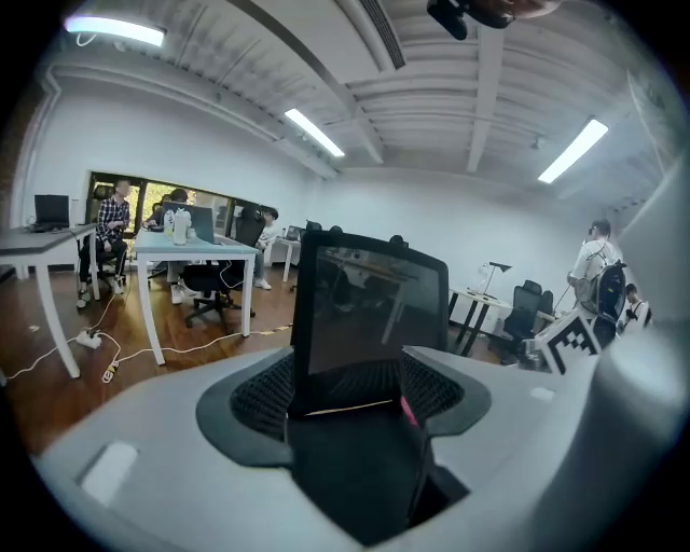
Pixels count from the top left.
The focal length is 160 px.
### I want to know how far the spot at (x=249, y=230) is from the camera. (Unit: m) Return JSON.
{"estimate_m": 1.29}

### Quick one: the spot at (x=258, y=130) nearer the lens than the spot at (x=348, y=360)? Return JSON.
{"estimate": false}

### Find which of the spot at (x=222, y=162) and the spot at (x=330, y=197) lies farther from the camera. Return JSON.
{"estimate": "spot at (x=330, y=197)"}

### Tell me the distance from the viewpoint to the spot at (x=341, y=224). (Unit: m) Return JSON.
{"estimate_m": 3.35}

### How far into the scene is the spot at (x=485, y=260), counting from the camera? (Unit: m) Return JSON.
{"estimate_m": 2.09}

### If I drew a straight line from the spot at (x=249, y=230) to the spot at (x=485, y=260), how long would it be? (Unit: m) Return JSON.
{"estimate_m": 3.13}

